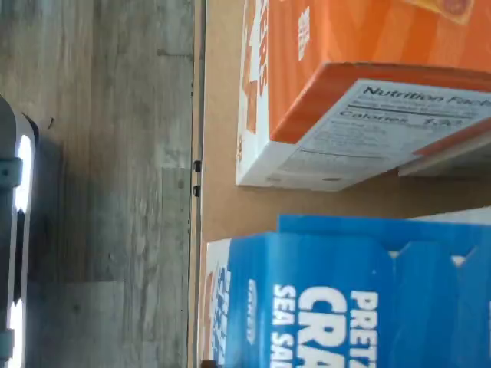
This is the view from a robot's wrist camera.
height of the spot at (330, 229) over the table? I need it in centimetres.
21.0 centimeters

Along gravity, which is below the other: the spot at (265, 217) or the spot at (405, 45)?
the spot at (265, 217)

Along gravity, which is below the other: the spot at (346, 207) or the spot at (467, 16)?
the spot at (346, 207)

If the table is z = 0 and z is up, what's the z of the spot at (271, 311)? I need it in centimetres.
21.1 centimeters

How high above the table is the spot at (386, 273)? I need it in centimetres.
21.2 centimeters

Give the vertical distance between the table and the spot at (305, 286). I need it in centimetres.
21.3 centimeters

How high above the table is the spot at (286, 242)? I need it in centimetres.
21.2 centimeters

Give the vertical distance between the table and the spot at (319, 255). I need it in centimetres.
21.3 centimeters

